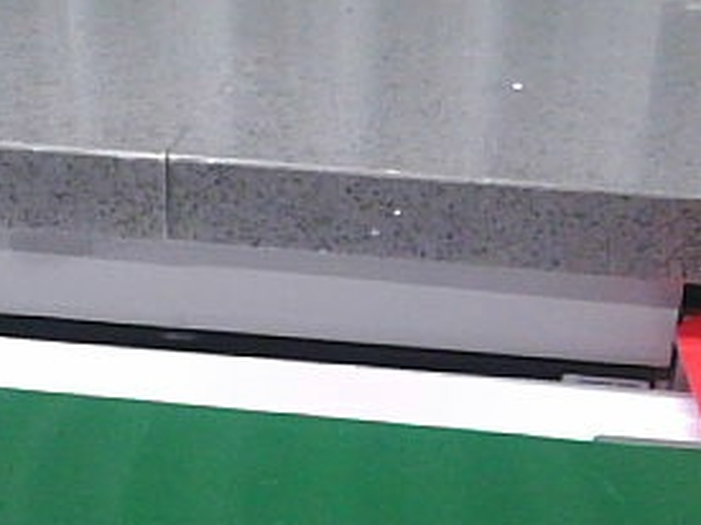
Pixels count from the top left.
real distance the spot at pixel column 409, row 342 to the spot at pixel column 648, row 498: 230 mm
measured depth of the spot at pixel column 674, row 133: 576 mm
distance from the spot at pixel column 449, row 332 to the spot at pixel column 674, row 133: 138 mm
farther target (the spot at pixel column 648, row 498, the spot at pixel column 207, row 342): the spot at pixel column 207, row 342
the spot at pixel column 449, row 332 observed depth: 556 mm
range to the spot at pixel column 409, row 342: 561 mm
depth of the spot at pixel column 437, row 299: 548 mm
